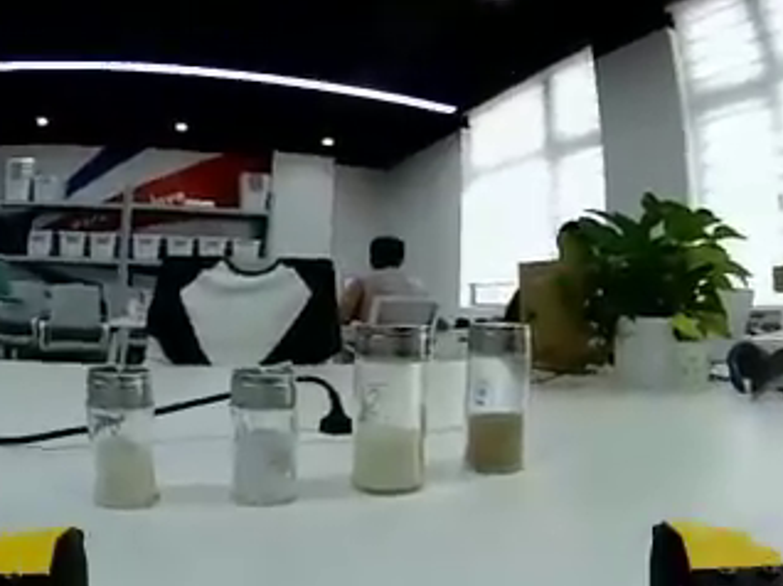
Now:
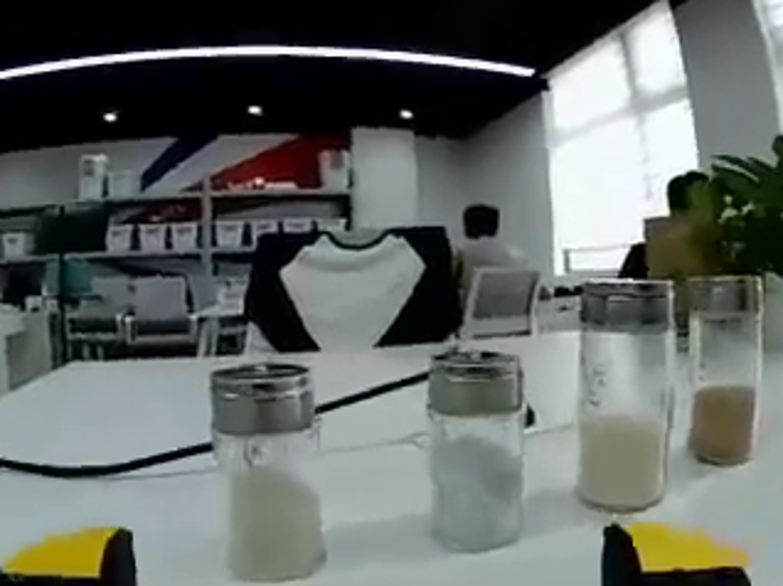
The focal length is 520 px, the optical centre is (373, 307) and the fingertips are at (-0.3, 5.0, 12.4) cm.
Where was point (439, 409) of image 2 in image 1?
[238, 406]
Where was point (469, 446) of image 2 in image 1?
[261, 434]
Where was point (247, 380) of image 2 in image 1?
[114, 374]
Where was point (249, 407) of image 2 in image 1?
[113, 393]
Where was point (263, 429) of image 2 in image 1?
[121, 409]
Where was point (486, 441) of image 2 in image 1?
[273, 431]
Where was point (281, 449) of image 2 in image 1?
[133, 421]
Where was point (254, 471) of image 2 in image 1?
[116, 438]
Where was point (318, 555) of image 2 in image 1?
[154, 495]
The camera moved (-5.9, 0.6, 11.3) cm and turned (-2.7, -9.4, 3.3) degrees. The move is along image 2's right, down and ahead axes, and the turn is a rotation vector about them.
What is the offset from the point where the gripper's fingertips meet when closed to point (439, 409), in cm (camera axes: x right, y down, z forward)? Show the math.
Match in image 1: (238, 406)
Lens distortion: too large to triangulate
Depth by eye ≈ 22.5 cm
Right of the camera = (x - centre x) × depth / focal length = (439 - 373) × 22.5 / 520 = 2.9 cm
Down from the camera = (y - centre y) × depth / focal length = (409 - 307) × 22.5 / 520 = 4.4 cm
From the fingertips = (right, down, depth) - fingertips = (2.9, 4.4, 22.5) - (-0.3, 5.0, 12.4) = (3.2, -0.6, 10.1) cm
Would closing now pinch that exact spot? no
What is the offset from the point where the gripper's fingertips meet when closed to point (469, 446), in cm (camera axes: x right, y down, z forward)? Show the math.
Match in image 1: (261, 434)
Lens distortion: too large to triangulate
Depth by eye ≈ 21.8 cm
Right of the camera ≈ 4.2 cm
Down from the camera ≈ 6.1 cm
From the fingertips = (right, down, depth) - fingertips = (4.2, 6.1, 21.8) - (-0.3, 5.0, 12.4) = (4.5, 1.1, 9.4) cm
Would closing now pinch that exact spot? no
